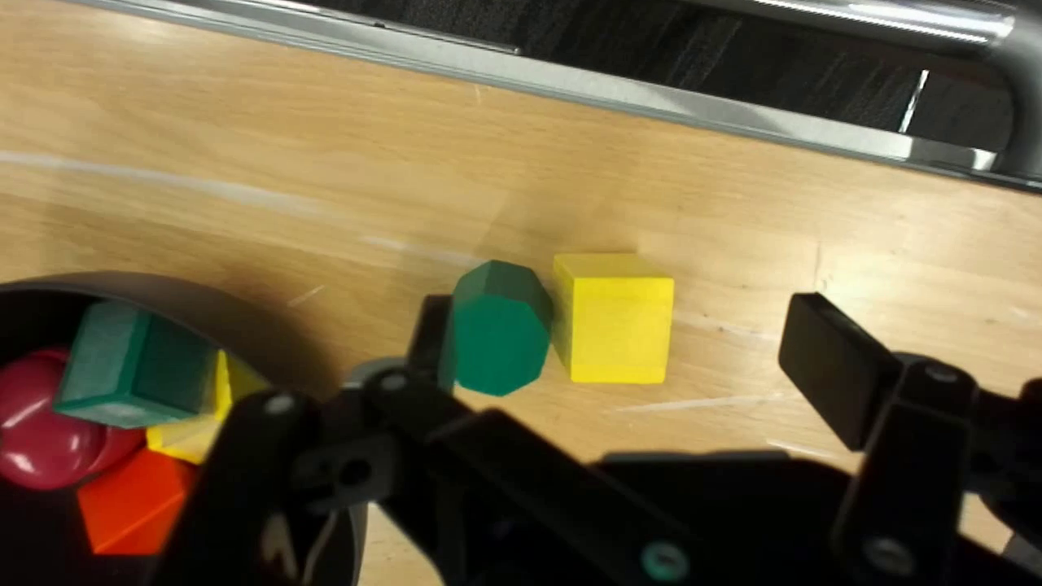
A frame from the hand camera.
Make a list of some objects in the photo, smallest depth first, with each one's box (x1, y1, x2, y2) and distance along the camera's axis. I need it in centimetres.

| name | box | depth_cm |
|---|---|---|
| green cube | [54, 301, 216, 429] | 18.9 |
| green octagonal block | [453, 260, 554, 396] | 19.6 |
| yellow cube | [553, 254, 674, 383] | 20.1 |
| yellow cube | [146, 351, 265, 465] | 21.4 |
| orange block | [77, 449, 195, 555] | 21.6 |
| black bowl | [0, 272, 337, 585] | 24.2 |

